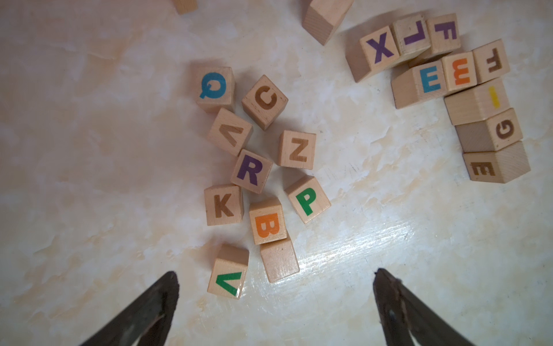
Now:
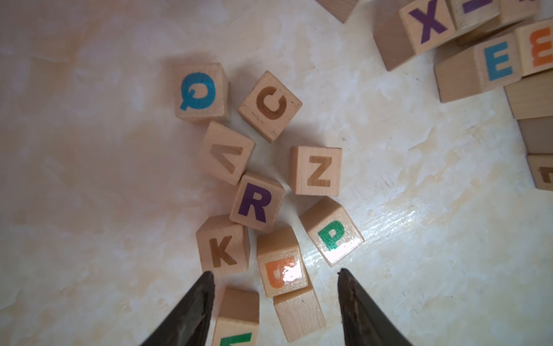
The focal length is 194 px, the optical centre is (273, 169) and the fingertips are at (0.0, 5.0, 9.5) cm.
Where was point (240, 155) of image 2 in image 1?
[241, 133]
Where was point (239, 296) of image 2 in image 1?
[232, 249]
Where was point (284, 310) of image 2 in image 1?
[267, 255]
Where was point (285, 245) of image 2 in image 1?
[271, 205]
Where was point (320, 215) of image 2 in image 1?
[298, 185]
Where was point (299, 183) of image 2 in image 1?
[284, 158]
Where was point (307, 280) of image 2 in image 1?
[286, 233]
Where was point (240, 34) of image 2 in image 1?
[246, 48]
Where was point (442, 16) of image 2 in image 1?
[390, 46]
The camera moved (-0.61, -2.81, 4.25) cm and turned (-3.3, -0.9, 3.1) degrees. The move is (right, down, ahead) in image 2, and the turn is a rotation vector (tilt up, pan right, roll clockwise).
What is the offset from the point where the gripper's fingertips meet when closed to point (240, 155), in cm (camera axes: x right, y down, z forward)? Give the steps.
In image 1: (241, 133)
Lens distortion: small, but non-square pixels can throw off triangulation
Estimated depth ~ 12.2 cm
Right of the camera = (x - centre x) * depth / focal length = (240 - 273) * 12.2 / 194 = -2.1 cm
Down from the camera = (y - centre y) * depth / focal length = (155 - 169) * 12.2 / 194 = -0.9 cm
Offset = (right, down, depth) - fingertips = (-2.1, -0.9, 12.2) - (0.0, 5.0, 9.5) = (-2.1, -5.9, 2.7) cm
Would closing now pinch that exact spot? no
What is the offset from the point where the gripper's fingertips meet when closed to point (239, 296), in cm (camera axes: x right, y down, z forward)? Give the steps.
In image 1: (232, 249)
Lens distortion: small
With the camera's turn undone = (232, 249) rotated by (3.3, 0.9, -3.1) degrees = (240, 238)
Shift in y = 238 - 296 = -58 px
Pixels from centre = 238 - 169 = 69 px
Depth = (focal length * move down - pixels from centre * move ahead) / shift = (194 * (-2.81) - 69 * 4.25) / (-58) = (-545.14 - 293.25) / (-58) = -838.39 / (-58) = 14.5 cm
Right of the camera ~ -2.5 cm
Down from the camera ~ 9.0 cm
Offset = (right, down, depth) - fingertips = (-2.5, 9.0, 14.5) - (0.0, 5.0, 9.5) = (-2.5, 4.0, 5.0) cm
Would closing now pinch that exact spot? no
